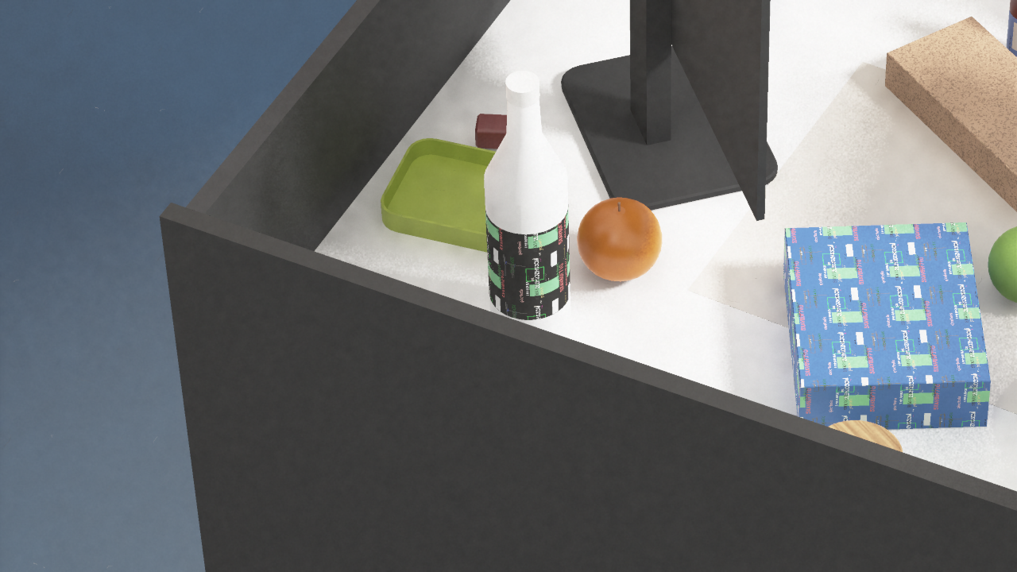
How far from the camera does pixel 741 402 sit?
3130mm

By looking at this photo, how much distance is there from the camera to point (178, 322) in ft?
11.17

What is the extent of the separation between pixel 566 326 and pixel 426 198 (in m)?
0.23

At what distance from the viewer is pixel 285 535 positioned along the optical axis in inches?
139.51

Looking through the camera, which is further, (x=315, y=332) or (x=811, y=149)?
(x=811, y=149)

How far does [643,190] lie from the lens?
3.63 metres

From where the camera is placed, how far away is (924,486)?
3.07m

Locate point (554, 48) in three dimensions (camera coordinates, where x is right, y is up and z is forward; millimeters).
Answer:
(47, 242, 3802)

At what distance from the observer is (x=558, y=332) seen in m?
3.49

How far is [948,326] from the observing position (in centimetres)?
341.4

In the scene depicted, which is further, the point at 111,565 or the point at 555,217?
the point at 111,565

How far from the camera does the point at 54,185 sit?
492.8cm

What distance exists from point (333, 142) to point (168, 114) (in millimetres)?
1495

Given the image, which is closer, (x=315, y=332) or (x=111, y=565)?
(x=315, y=332)

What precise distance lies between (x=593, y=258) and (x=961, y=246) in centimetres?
34.6

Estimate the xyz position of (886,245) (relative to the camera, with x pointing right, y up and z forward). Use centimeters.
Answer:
(35.4, 3.8, 349.3)

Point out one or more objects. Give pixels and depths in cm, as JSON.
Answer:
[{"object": "plug", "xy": [490, 130], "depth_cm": 367.8}, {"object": "tray", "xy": [439, 194], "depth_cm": 364.7}]

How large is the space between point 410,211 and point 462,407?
0.39 meters
